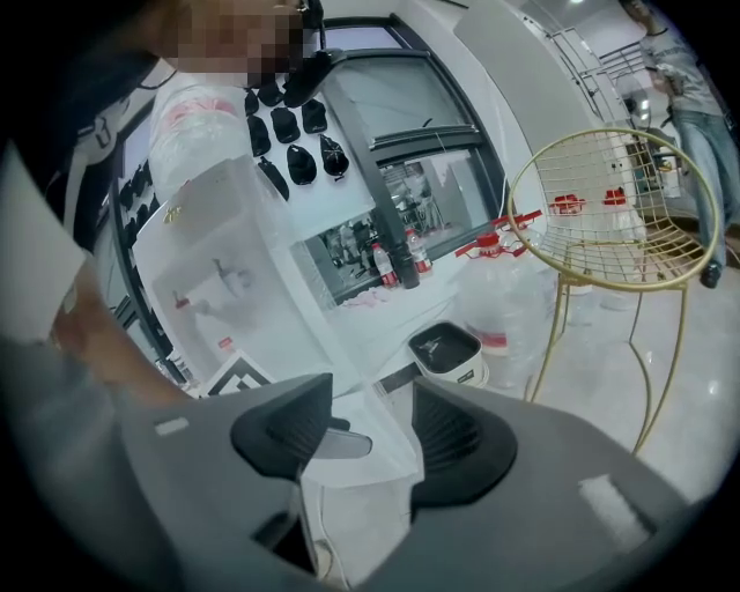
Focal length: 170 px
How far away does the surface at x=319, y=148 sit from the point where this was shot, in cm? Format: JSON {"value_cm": 74.9}
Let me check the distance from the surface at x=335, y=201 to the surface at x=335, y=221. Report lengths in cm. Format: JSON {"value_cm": 10.5}
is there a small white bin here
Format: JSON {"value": true}
